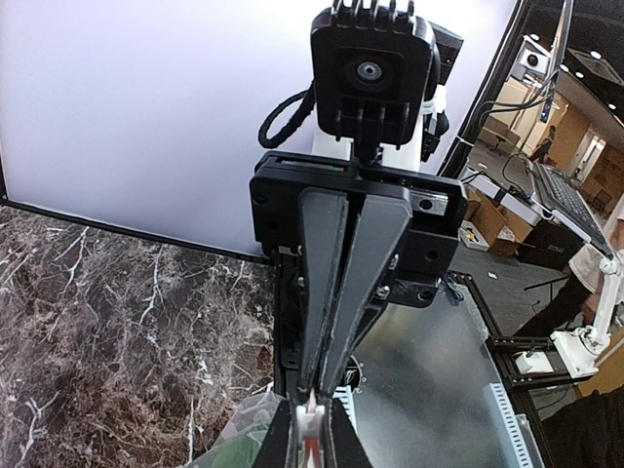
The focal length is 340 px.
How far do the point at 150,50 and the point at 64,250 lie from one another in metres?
0.403

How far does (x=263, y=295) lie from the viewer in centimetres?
61.2

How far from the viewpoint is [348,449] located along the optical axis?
0.064 metres

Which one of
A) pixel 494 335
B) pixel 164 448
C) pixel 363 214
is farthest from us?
pixel 494 335

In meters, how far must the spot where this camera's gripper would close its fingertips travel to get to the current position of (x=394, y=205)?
0.081

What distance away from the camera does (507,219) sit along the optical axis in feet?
9.673

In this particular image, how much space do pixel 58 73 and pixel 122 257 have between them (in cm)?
39.5

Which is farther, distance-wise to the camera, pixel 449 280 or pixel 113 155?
pixel 449 280

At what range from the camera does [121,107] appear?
535 mm

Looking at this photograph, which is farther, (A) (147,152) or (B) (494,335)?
(B) (494,335)

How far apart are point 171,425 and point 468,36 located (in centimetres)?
78.0

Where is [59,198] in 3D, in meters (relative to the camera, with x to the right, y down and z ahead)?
(-0.562, -0.085, 0.628)

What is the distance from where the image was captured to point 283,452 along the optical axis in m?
0.064

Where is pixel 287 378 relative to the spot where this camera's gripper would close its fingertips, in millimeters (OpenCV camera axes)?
(-28, 167, 393)

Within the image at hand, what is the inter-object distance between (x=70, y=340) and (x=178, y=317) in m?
0.186

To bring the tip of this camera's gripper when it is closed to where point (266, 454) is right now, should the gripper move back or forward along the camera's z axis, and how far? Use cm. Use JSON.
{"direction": "back", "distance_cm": 3.0}

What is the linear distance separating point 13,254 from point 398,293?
67.0 cm

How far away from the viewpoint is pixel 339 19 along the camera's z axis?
79 mm

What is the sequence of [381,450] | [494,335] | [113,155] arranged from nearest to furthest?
[381,450]
[113,155]
[494,335]

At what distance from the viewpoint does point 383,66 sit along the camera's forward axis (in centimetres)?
8.8

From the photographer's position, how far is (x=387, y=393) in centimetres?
51.2

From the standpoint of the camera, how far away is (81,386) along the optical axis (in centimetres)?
36.0

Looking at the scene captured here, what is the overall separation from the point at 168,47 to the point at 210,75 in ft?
0.310

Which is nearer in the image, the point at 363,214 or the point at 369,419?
the point at 363,214

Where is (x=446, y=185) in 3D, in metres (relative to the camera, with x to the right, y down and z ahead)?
(0.065, -0.023, 0.142)

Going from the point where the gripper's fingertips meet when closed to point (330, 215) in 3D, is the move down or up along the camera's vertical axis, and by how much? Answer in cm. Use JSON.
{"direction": "up", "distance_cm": 6.1}

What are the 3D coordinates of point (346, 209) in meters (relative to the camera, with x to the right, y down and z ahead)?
(0.017, -0.010, 0.128)
